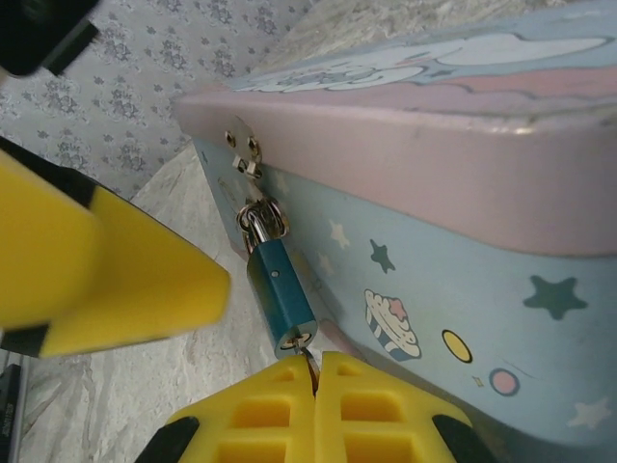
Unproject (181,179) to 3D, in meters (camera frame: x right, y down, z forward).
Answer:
(-0.169, -0.069, 0.496)

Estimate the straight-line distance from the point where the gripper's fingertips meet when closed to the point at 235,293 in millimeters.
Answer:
181

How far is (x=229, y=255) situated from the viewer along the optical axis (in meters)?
0.30

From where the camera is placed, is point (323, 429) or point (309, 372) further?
point (309, 372)

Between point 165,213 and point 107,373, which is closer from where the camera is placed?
point 107,373

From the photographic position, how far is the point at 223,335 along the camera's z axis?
24.6cm

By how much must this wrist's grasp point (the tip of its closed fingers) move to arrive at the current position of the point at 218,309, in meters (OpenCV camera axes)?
(-0.030, -0.011, 0.024)

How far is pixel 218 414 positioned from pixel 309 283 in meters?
0.05

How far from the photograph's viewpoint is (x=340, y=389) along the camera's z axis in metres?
0.07

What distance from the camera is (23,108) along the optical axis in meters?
0.54

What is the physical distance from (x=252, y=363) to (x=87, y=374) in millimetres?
199

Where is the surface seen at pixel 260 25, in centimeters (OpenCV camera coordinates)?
(-9.0, -38.0, 68.9)

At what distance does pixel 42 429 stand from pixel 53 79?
48.1 centimetres

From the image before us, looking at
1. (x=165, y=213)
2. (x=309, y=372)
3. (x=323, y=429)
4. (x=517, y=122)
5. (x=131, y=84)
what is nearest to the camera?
(x=517, y=122)

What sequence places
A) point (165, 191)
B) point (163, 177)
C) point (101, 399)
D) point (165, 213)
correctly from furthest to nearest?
point (163, 177), point (165, 191), point (165, 213), point (101, 399)

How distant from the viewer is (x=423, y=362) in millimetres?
75

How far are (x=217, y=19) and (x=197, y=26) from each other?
0.128ft

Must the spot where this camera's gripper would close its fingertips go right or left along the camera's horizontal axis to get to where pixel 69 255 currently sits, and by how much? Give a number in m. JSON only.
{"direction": "left", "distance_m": 0.034}

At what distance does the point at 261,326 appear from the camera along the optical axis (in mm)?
229

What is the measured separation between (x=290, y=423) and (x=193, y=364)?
0.20 metres

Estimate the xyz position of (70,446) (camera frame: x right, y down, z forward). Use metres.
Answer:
(-0.174, 0.156, 0.272)

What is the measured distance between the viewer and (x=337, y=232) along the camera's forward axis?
0.265 feet

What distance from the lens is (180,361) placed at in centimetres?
25.6

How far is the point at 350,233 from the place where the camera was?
7.6 cm

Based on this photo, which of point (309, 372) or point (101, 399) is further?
point (101, 399)

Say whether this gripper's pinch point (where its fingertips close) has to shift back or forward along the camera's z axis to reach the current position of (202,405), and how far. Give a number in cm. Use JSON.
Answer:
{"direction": "back", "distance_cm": 2.5}

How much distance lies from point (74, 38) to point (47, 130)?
546mm
